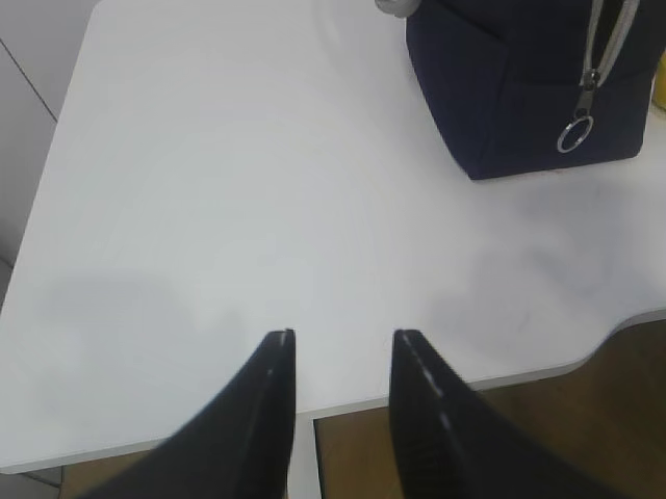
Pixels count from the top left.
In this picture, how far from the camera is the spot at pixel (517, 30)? 31.8 centimeters
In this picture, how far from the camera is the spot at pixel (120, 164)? 46.1 centimeters
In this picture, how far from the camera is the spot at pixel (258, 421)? 7.9 centimeters
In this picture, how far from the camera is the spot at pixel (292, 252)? 38.4 centimeters
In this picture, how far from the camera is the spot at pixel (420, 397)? 8.8 centimeters
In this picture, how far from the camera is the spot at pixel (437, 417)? 8.1 centimeters
